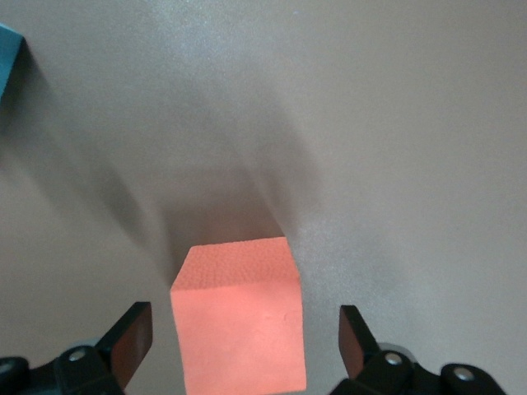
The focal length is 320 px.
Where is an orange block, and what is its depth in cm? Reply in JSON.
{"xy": [239, 321], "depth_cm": 14.7}
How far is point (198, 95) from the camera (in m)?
0.180
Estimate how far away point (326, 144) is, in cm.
19.0
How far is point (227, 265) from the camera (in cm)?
16.5
